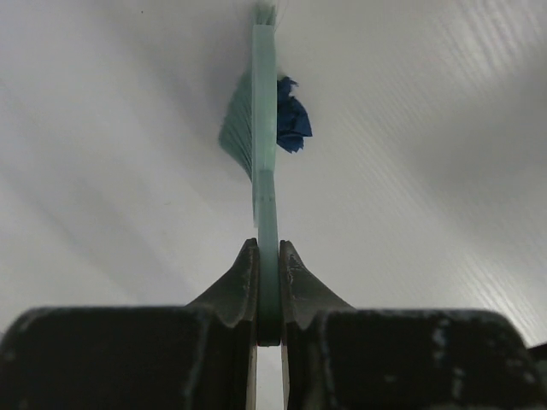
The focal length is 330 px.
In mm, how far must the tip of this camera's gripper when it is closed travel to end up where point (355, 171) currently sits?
131

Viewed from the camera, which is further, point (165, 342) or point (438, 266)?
point (438, 266)

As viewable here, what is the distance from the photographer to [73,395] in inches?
1.17

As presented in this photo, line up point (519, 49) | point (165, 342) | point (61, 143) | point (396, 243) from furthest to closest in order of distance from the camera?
1. point (61, 143)
2. point (396, 243)
3. point (519, 49)
4. point (165, 342)

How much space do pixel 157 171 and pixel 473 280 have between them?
282 mm

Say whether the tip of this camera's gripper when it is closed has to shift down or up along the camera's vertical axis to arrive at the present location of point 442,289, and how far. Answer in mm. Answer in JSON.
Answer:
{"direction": "down", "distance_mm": 53}

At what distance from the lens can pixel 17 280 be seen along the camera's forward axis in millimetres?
389

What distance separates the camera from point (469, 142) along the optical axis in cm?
23.1

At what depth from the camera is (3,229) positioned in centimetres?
35.8

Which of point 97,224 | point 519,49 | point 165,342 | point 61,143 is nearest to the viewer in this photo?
point 165,342

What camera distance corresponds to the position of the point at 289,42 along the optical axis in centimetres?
22.8

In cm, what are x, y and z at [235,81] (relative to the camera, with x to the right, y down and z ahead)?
(-3.0, -9.3, 24.6)

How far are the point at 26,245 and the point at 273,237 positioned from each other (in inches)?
14.20

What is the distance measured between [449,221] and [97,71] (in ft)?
0.993

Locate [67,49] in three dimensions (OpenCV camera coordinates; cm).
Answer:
(-16.5, -12.6, 26.2)

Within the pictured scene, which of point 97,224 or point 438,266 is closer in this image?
point 438,266

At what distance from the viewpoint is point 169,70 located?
0.252m

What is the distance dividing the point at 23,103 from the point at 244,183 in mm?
208

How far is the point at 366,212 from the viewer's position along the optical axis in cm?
26.7

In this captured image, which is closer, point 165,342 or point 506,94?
point 165,342

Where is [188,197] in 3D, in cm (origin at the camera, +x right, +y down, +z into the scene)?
(-7.8, -0.9, 29.5)

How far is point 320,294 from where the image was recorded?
9.2cm

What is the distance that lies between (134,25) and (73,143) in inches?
4.76

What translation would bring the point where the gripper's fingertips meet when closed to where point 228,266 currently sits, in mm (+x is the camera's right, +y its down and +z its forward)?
(-44, 38, 168)

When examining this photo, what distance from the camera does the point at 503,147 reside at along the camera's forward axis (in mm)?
228

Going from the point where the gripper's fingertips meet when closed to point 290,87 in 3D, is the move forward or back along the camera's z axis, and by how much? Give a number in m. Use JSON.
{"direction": "forward", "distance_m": 0.087}

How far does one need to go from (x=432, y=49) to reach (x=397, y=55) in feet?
0.070
